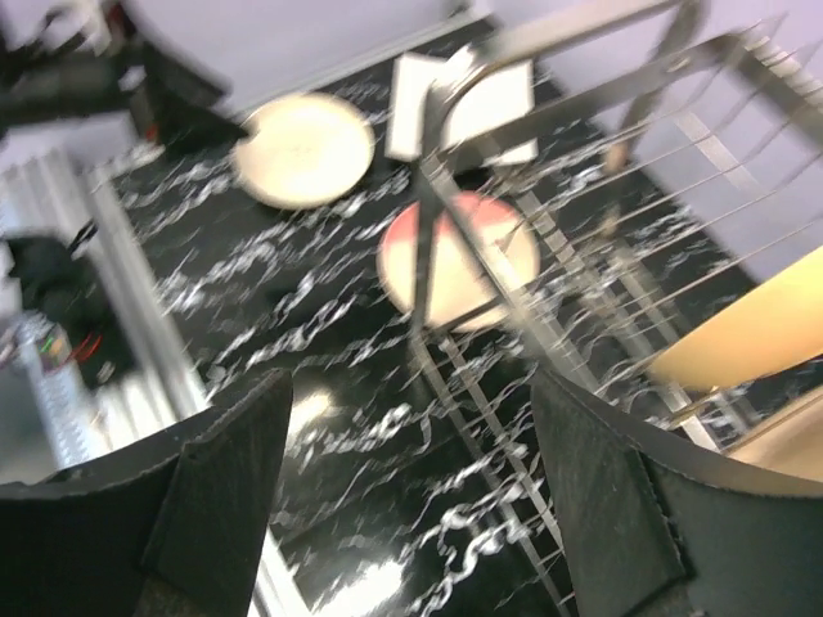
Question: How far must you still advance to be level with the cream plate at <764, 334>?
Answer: 2.6 cm.

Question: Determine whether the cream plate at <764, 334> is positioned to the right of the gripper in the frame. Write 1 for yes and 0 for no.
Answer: 1

